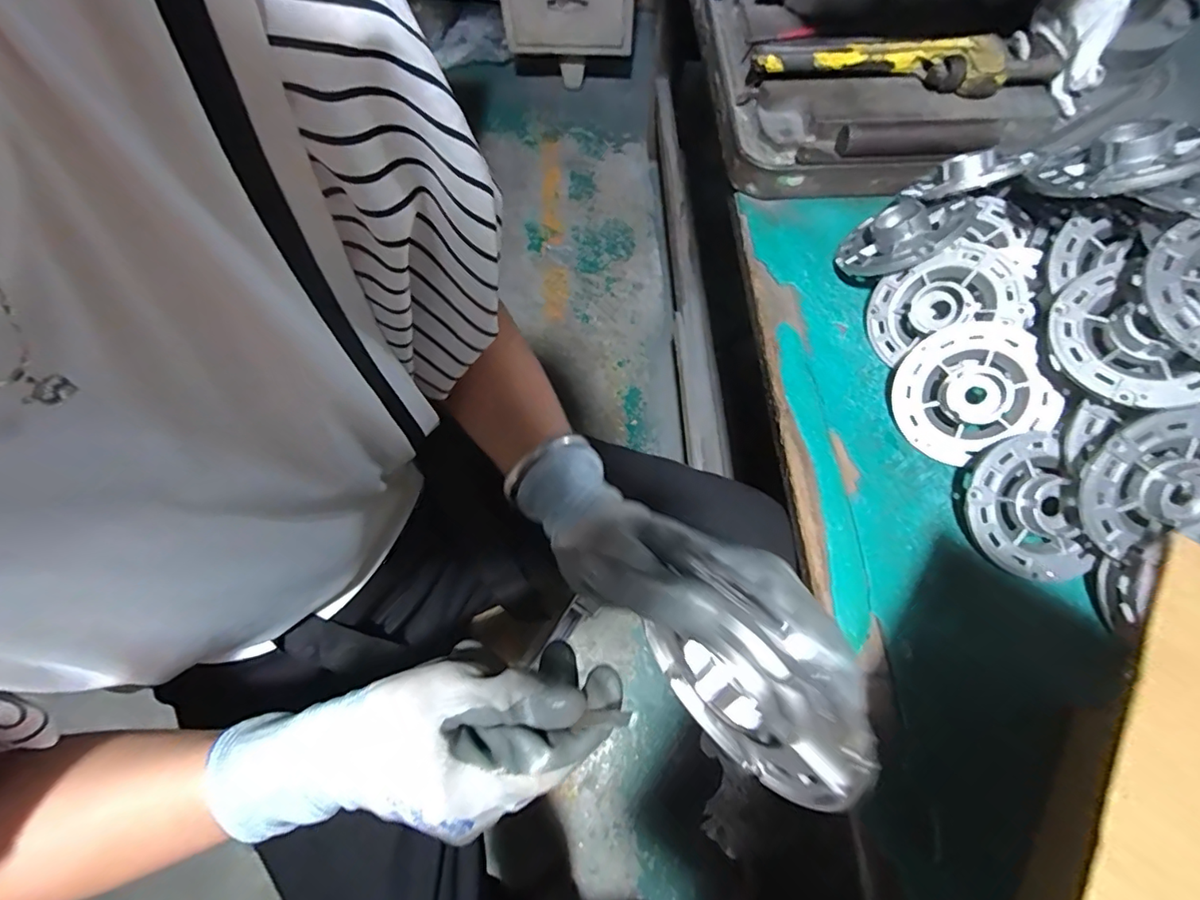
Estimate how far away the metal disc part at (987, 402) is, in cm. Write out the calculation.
Endpoints: (892, 417), (1039, 357)
Actual span ≈ 12.6 cm
Apparent span = √((1039 - 892)² + (417 - 357)²) = 159 px
Focal length ≈ 520 px
Distance = focal length × actual span / apparent span = 520 × 12.6 / 159 = 41.2 cm
